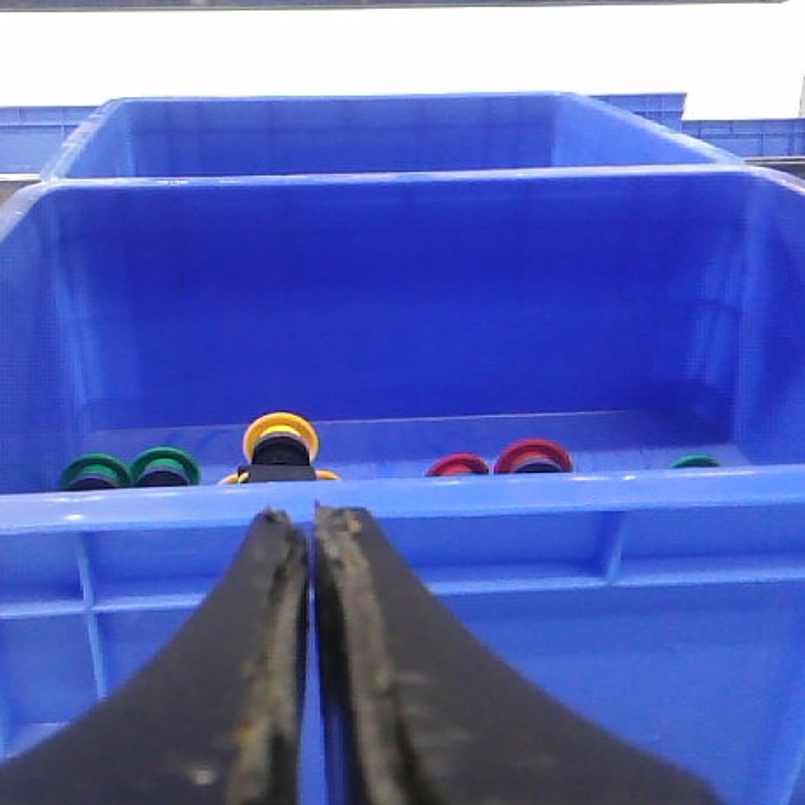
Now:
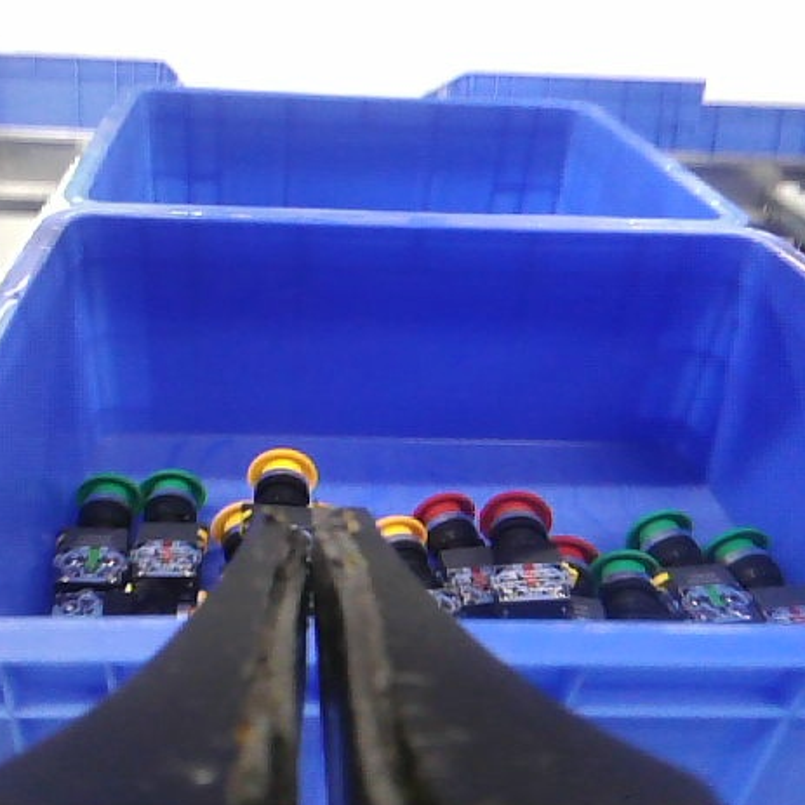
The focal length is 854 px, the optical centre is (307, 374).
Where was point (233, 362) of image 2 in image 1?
[224, 341]
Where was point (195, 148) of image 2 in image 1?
[178, 159]
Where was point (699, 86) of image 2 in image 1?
[680, 97]
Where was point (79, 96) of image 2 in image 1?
hidden
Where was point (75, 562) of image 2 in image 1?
hidden
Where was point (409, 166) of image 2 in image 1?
[395, 165]
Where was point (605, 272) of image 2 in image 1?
[605, 220]
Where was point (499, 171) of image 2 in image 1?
[487, 164]
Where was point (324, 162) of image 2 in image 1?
[309, 166]
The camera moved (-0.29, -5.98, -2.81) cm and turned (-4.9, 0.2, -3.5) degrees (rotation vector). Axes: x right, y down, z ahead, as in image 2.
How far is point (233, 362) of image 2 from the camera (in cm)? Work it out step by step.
In image 1: (224, 341)
Lens distortion: small
Without the rotation = (224, 341) rotated by (4.9, -0.2, 3.5) degrees = (225, 262)
Parallax in y = 262 - 362 = -100 px
Pixels from centre = 262 - 374 = -112 px
Depth = (focal length * move down - pixels from centre * move ahead) / parallax = (854 * (-5.98) - (-112) * (-2.81)) / (-100) = (-5106.92 - 314.72) / (-100) = -5421.64 / (-100) = 54.2 cm
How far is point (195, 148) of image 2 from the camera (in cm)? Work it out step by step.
In image 1: (178, 159)
Lens distortion: small
Without the rotation = (178, 159) rotated by (4.9, -0.2, 3.5) degrees = (188, 71)
Parallax in y = 71 - 148 = -77 px
Pixels from centre = 71 - 374 = -303 px
Depth = (focal length * move down - pixels from centre * move ahead) / parallax = (854 * (-5.98) - (-303) * (-2.81)) / (-77) = (-5106.92 - 851.43) / (-77) = -5958.35 / (-77) = 77.4 cm
